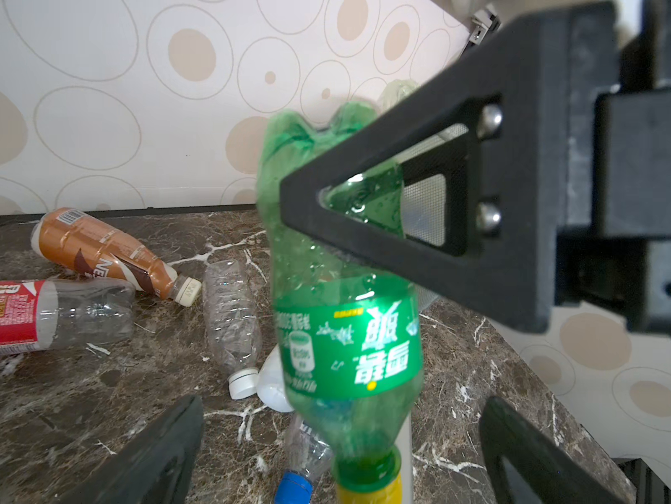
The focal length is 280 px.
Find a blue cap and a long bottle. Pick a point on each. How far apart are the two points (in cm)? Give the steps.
Blue cap: pixel (295, 489), depth ~ 24.6 cm
Long bottle: pixel (60, 322), depth ~ 25.3 cm
Gap in the image plane ~ 25.1 cm
Depth gap = 25.3 - 24.6 = 0.7 cm
Distance = sqrt(gap in the image plane**2 + depth gap**2) = sqrt(25.1**2 + 0.7**2) = 25.1 cm
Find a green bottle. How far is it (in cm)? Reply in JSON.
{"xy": [356, 329], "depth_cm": 9.8}
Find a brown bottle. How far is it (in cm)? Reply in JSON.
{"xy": [76, 240], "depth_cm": 29.9}
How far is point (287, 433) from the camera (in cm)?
30.9
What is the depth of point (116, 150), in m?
0.394
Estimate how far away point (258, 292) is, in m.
0.419
